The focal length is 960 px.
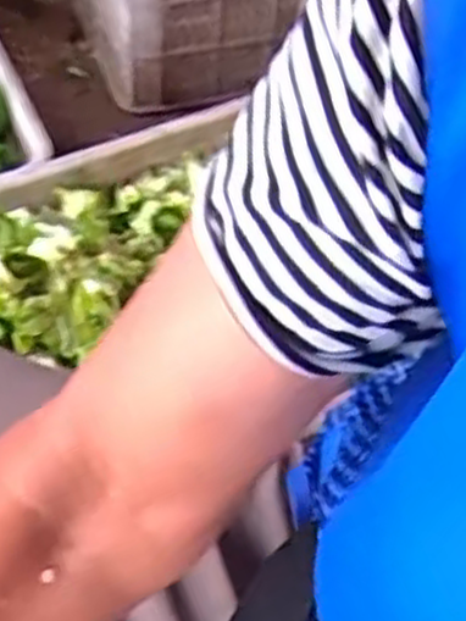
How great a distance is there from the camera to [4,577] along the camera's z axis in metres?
0.323

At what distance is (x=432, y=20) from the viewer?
220 mm

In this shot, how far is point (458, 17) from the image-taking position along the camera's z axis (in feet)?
0.709

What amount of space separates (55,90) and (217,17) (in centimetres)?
26.4

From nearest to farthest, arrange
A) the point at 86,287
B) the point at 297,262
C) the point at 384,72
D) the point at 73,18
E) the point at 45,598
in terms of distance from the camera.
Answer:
the point at 384,72
the point at 297,262
the point at 45,598
the point at 86,287
the point at 73,18

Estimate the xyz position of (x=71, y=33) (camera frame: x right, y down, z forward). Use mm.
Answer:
(-256, -439, 1490)

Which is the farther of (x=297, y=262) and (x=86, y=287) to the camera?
(x=86, y=287)

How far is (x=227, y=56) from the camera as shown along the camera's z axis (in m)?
1.379

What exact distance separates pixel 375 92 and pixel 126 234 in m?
0.624

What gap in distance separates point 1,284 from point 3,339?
0.135 ft

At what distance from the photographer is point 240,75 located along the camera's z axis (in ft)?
4.552

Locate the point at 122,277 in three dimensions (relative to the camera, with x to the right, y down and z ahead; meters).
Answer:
(-0.085, -0.026, 0.734)

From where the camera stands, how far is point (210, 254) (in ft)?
0.923

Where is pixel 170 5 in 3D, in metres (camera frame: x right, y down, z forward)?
(-0.085, -0.412, 1.279)

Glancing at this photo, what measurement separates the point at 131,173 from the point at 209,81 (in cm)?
53.2

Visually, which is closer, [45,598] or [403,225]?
[403,225]

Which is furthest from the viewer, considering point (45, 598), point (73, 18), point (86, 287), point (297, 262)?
point (73, 18)

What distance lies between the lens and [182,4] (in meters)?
1.286

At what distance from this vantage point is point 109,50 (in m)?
1.371

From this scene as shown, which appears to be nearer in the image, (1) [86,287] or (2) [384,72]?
(2) [384,72]

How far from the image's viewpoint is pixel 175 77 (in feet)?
4.444

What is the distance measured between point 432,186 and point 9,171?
0.660 metres
